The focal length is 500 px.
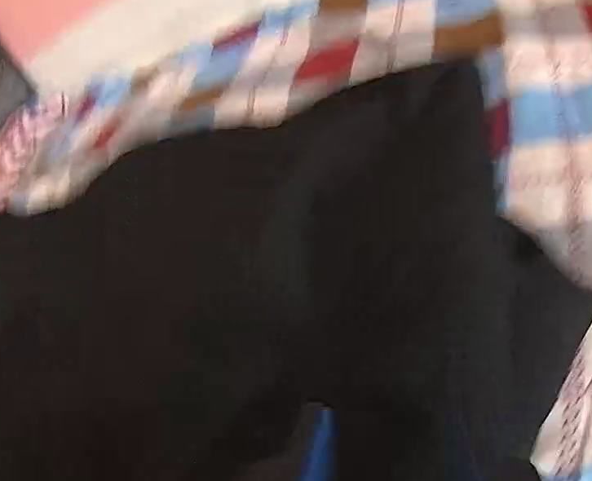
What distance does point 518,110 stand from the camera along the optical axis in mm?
345

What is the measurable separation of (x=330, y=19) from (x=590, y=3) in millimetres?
300

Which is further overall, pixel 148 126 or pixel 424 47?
pixel 148 126

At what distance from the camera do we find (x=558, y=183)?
0.284 meters

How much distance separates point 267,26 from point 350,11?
0.121 meters

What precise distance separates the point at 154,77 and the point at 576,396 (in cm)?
68.1

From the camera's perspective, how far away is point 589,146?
0.961 feet

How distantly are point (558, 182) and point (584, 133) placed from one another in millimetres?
55

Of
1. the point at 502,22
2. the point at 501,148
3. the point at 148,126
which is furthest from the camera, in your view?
the point at 148,126

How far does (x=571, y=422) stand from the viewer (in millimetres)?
187

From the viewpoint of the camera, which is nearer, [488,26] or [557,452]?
[557,452]

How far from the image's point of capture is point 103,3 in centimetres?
73.2

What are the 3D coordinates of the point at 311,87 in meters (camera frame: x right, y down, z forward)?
(0.012, -0.154, 0.492)

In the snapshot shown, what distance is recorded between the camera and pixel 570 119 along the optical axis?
0.317m

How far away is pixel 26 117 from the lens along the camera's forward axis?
86.2cm

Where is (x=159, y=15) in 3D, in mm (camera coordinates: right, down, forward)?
(-228, -357, 728)

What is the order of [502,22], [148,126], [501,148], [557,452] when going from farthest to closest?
1. [148,126]
2. [502,22]
3. [501,148]
4. [557,452]

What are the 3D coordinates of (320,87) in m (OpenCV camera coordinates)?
(0.021, -0.151, 0.484)

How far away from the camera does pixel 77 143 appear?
0.682m

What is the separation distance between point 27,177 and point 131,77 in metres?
0.223

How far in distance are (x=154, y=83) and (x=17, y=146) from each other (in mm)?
324

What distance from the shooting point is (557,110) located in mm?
328

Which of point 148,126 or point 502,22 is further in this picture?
point 148,126
